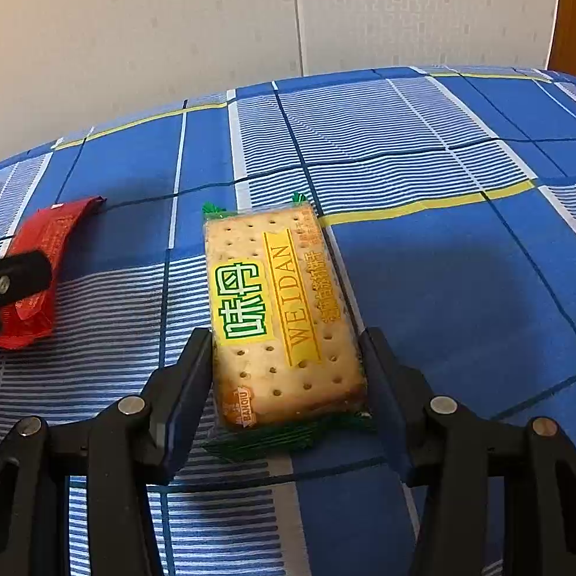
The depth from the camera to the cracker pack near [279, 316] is 12.0 centimeters.
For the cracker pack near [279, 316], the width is 4.6 centimeters.
